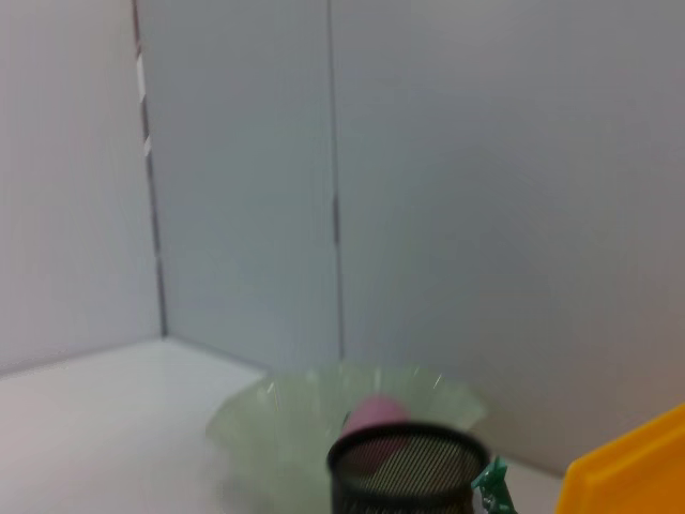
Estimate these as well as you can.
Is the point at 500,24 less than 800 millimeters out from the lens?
yes
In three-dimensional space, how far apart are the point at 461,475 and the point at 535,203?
about 232 millimeters
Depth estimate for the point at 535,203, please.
about 496 millimeters
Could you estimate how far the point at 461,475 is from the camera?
about 347 millimeters
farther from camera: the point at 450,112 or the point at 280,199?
the point at 280,199
